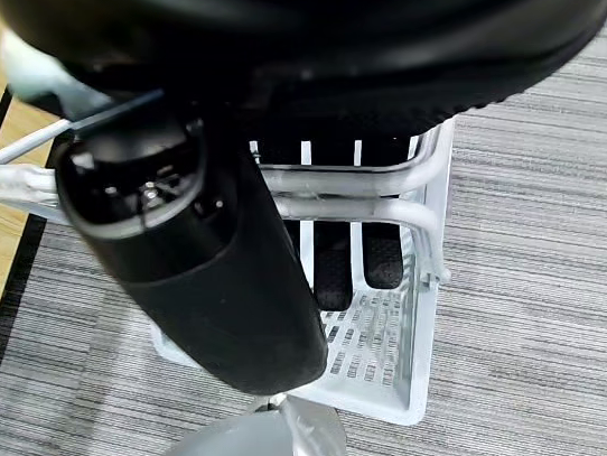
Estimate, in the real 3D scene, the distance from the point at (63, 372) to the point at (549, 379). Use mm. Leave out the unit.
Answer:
867
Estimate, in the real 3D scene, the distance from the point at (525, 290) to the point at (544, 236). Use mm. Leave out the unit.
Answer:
110
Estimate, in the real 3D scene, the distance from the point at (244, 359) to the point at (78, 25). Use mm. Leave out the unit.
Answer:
58
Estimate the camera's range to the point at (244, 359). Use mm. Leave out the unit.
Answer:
68
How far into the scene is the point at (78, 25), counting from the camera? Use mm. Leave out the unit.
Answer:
40
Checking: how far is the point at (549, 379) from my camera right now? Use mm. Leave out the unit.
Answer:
562
